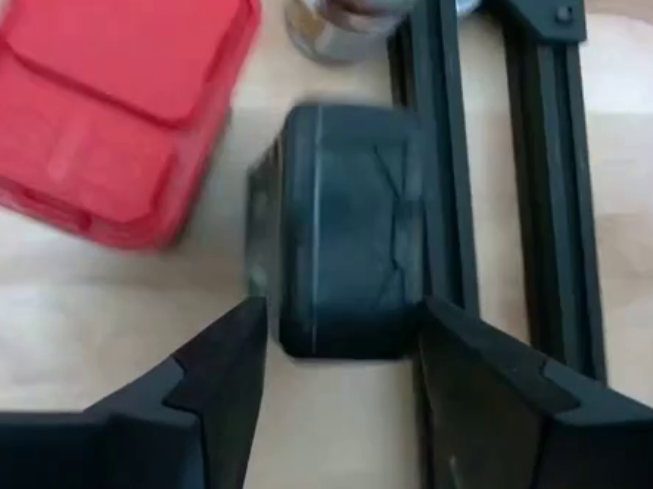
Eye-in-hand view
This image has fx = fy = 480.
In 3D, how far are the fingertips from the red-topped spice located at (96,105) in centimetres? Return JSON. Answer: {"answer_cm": 6.8}
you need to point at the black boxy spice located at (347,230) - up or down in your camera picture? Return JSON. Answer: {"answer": "up"}
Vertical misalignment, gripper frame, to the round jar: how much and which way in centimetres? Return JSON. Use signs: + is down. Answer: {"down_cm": -6.8}
